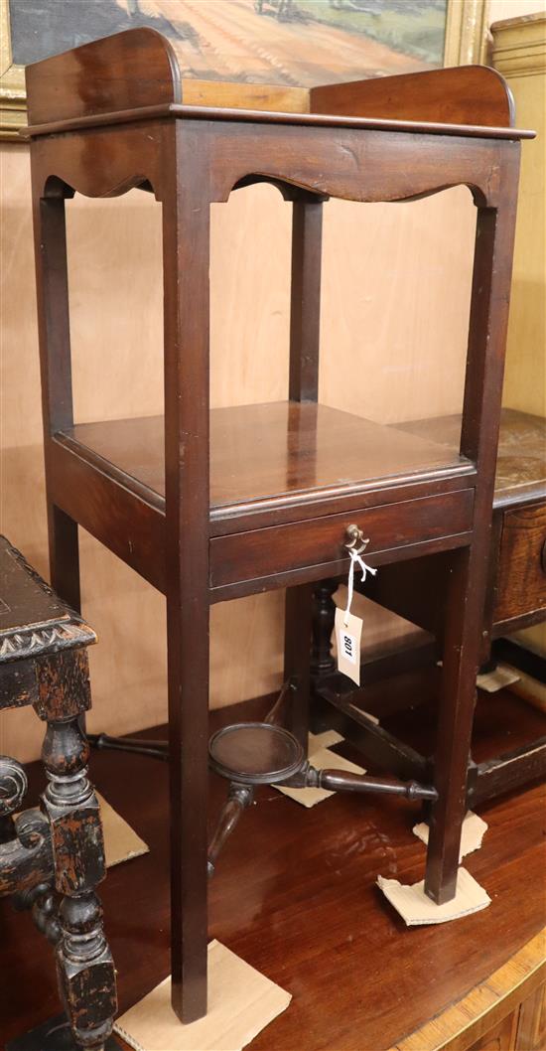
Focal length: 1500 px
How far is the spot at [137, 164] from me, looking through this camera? Measured from the camera, the spot at [137, 164] is 122.4 centimeters away.
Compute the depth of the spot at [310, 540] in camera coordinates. The range from the camera to the spot at [310, 540] is 134.1 centimeters.
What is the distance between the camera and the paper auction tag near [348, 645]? The range from the camera to the paper auction tag near [348, 645] is 139.8 centimeters.
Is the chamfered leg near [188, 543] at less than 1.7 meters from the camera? yes
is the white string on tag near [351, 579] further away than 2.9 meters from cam no
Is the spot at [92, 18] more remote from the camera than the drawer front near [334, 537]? yes
